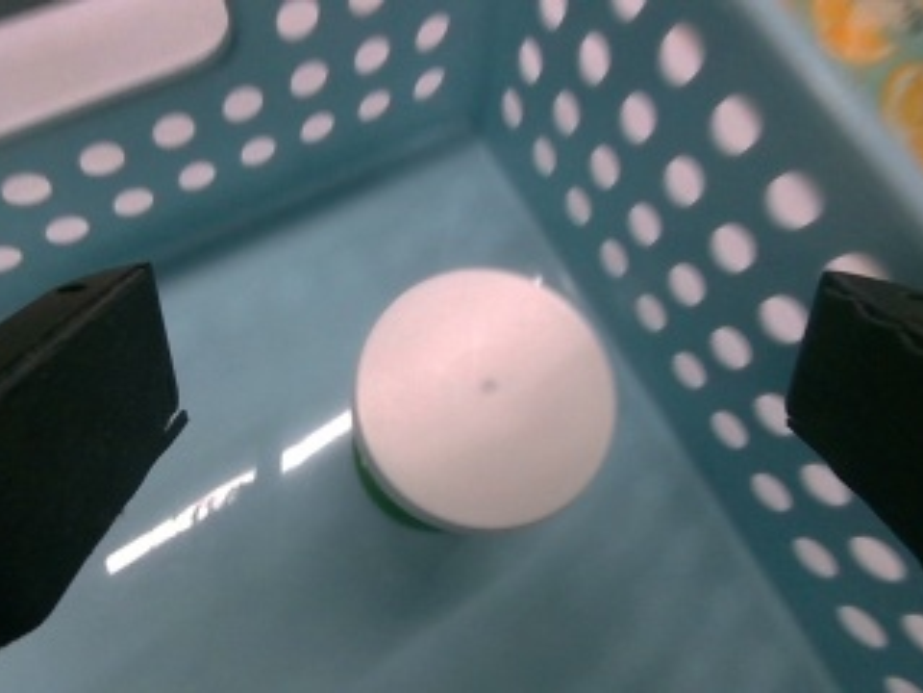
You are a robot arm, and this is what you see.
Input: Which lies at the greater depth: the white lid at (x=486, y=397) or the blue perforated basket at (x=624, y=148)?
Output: the blue perforated basket
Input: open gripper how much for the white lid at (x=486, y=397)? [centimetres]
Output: About 3.9 cm, judging by the image.
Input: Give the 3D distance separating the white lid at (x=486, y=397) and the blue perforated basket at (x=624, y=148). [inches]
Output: Roughly 2.5 in in a straight line.
